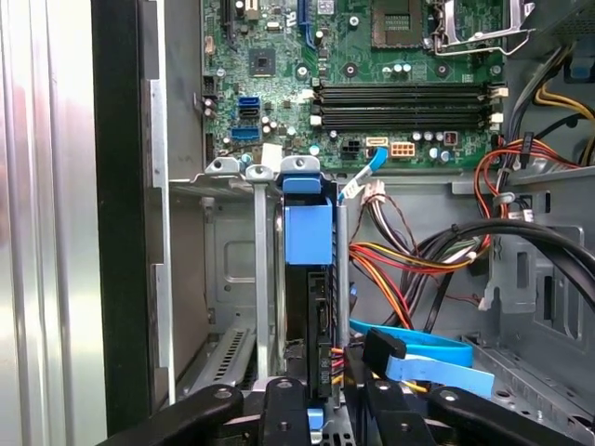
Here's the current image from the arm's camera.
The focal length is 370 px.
Find the depth of the motherboard at pixel 373,74.
A. 0.593m
B. 0.303m
Answer:
B. 0.303m
Could you figure out which of the disk at pixel 309,279 and the spot at 57,284 is farther away?
A. the spot at 57,284
B. the disk at pixel 309,279
Answer:
A. the spot at 57,284
From the spot at 78,129, how far is the motherboard at pixel 373,74?
A. 0.081m
B. 0.146m
C. 0.262m
Answer:
C. 0.262m
Verify: the spot at 78,129 has smaller depth from the camera than the spot at 155,249.
A. Yes
B. No
Answer:
B. No
What's the front-to-back distance from the spot at 309,391 to the spot at 71,106, relative to the camera?
A. 0.369m
B. 0.155m
C. 0.239m
Answer:
B. 0.155m
What depth does the camera see the spot at 478,264 at?
A. 0.220m
B. 0.325m
C. 0.709m
D. 0.480m
Answer:
B. 0.325m
